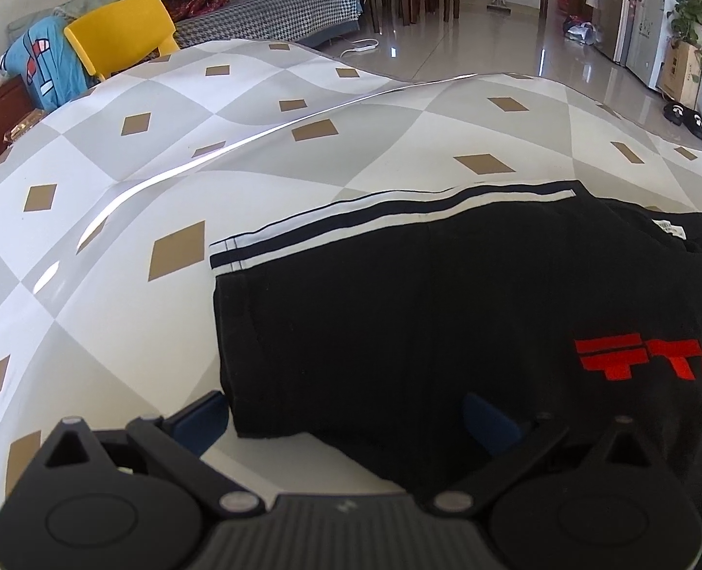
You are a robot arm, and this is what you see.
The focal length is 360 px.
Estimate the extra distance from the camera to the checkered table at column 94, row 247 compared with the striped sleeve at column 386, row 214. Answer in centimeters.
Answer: 6 centimeters.
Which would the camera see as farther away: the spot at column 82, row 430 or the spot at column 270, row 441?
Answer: The spot at column 270, row 441.
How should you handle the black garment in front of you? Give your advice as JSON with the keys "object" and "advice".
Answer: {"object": "black garment", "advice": "Pinch the fabric gently by an edge, lift it slowly, and avoid snagging or stretching it."}
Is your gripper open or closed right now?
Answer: Your gripper is open, with its two fingers apart.
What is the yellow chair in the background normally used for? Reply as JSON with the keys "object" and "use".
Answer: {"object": "yellow chair", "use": "sitting on"}
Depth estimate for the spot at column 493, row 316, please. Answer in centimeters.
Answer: 16 centimeters.
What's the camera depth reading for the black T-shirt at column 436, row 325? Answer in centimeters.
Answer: 16 centimeters.
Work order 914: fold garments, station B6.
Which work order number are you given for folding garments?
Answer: Work order 914
